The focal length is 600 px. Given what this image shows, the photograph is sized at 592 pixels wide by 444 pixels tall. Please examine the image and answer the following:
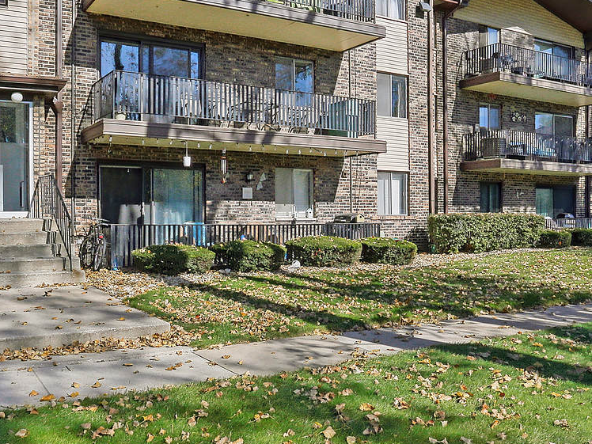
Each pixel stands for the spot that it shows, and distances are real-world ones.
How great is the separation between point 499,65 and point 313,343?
16634 mm

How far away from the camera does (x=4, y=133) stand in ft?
39.4

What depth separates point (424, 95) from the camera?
2018 cm

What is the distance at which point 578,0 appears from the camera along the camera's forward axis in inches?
909

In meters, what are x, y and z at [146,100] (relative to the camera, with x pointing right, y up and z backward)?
(-3.36, 2.72, -12.99)

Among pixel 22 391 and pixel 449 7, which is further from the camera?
pixel 449 7

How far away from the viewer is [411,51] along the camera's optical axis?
64.6ft

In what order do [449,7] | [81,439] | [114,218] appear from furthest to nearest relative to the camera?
[449,7], [114,218], [81,439]

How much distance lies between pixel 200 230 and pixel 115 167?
254cm

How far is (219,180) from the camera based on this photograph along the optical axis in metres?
15.5

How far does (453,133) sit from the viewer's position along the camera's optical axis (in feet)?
69.4

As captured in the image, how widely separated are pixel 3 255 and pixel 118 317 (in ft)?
12.3

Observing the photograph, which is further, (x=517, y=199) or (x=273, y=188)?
(x=517, y=199)

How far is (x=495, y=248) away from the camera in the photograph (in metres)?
19.7

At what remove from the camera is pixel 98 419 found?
4.61 meters

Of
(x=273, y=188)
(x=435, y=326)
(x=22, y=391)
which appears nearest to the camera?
(x=22, y=391)

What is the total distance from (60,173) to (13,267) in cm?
344

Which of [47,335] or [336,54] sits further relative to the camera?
[336,54]

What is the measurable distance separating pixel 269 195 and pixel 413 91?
22.0 ft

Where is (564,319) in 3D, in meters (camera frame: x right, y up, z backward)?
(3.92, -1.42, -9.53)

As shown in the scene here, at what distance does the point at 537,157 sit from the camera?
22.1 m

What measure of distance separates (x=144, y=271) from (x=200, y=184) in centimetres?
354

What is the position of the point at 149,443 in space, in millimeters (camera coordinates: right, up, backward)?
(-1058, -1582, -4282)
